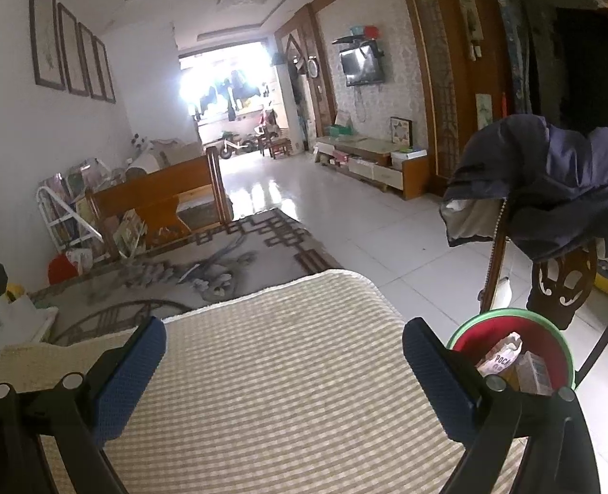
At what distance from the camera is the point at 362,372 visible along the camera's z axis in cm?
31.9

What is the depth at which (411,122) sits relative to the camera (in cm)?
258.2

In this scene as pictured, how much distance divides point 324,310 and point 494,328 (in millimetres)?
325

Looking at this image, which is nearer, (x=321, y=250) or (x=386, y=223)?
(x=321, y=250)

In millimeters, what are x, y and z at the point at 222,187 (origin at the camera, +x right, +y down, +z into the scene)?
(-229, -167, 796)

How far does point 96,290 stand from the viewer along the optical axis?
22.92 inches

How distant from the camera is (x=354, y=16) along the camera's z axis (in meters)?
2.525

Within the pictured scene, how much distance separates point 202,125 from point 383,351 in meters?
5.455

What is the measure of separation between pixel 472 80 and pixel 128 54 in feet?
11.455

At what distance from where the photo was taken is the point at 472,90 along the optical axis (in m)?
1.770

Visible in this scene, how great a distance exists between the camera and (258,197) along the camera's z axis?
3.298 metres

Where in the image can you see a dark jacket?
[571,184]

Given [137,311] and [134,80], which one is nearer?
[137,311]

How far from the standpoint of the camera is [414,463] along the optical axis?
0.207 metres

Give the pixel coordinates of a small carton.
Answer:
(535, 371)

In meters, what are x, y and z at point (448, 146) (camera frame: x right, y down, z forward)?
(1.254, -0.849, 2.208)

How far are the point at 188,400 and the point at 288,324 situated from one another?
17.7 cm

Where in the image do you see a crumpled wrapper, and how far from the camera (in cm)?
(501, 355), 38.7 cm

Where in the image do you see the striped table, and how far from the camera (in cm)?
(283,395), 30.8 cm

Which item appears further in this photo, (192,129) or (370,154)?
(192,129)

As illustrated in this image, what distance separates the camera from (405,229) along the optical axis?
210.8 cm
